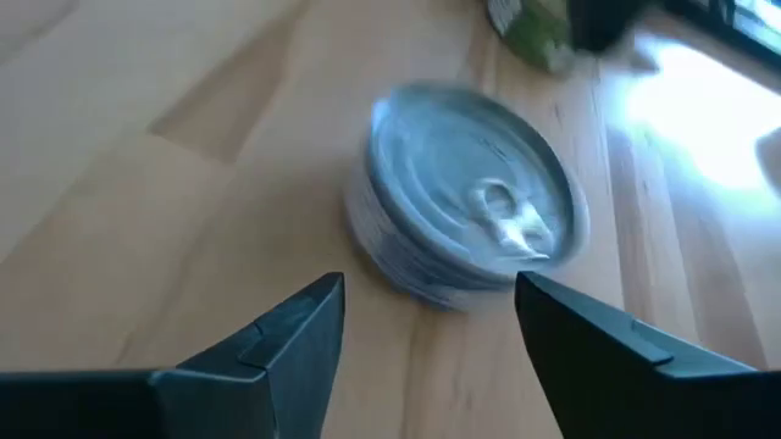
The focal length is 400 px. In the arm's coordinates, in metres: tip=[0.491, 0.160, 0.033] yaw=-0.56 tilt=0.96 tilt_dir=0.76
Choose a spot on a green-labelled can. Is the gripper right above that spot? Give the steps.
Green-labelled can: at (530, 22)
Where the gripper would land: (394, 327)
Offset right in the picture ≈ 0.077 m
Offset up in the picture ≈ 0.186 m
Picture right, in the arm's axes = (cos(yaw), sin(yaw)) = (cos(-0.56), sin(-0.56)) = (0.847, -0.531)
Picture up, in the arm's axes = (-sin(yaw), cos(yaw)) = (0.531, 0.847)
Move = offset right × picture right + offset up × picture up = 0.077 × (0.847, -0.531) + 0.186 × (0.531, 0.847) = (0.164, 0.117) m
Goal = tip + move = (0.491, 0.160) + (0.164, 0.117) = (0.655, 0.277) m
Distance to move = √(0.164² + 0.117²) = 0.201 m
Lined up (within 0.02 m)? 0.201 ≥ 0.02, so no
